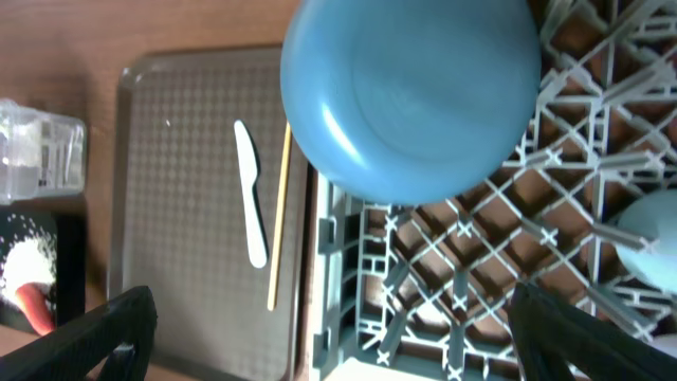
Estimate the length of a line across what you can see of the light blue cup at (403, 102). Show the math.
True size ≈ 17.9 cm
Edges: (284, 102), (534, 102)
Size in pixels = 534 - 284 = 250 px
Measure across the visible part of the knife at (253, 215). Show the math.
True size ≈ 17.3 cm
Edges: (243, 122), (259, 268)
Size in pixels = √((259 - 243)² + (268 - 122)²) = 147 px
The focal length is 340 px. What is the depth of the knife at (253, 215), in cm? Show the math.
Distance = focal length · true size / size in pixels = 340 · 17.3 / 147 = 40.0 cm
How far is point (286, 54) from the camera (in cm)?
23.8
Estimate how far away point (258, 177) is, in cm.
40.3
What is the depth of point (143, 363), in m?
0.083
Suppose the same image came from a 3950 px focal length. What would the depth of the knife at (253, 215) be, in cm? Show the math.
Distance = focal length · true size / size in pixels = 3950 · 17.3 / 147 = 464.9 cm
